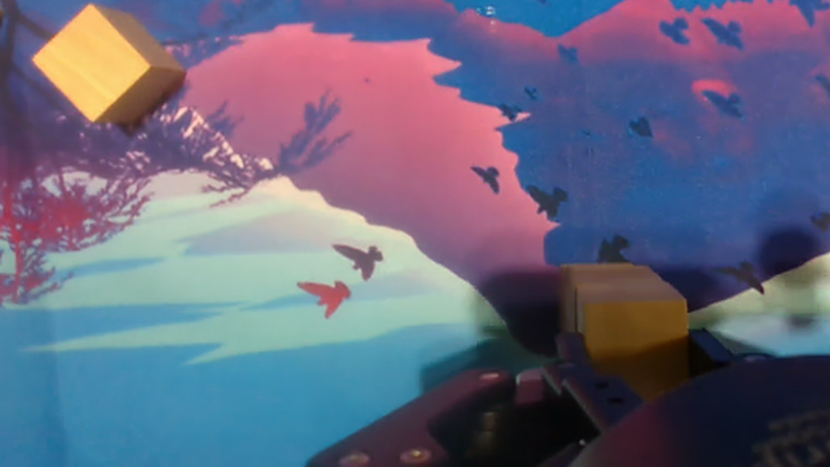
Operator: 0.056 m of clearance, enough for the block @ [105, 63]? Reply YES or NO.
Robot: YES
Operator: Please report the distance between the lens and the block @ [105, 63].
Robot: Approximately 254 mm.
